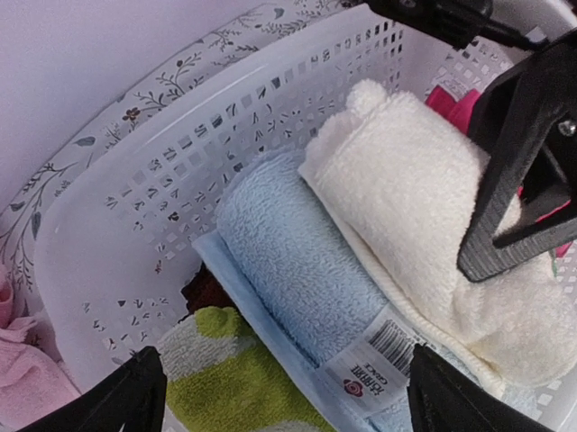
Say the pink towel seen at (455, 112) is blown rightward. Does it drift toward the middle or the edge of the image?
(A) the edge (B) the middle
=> (A)
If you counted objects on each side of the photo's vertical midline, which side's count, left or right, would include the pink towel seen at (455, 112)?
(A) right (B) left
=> (A)
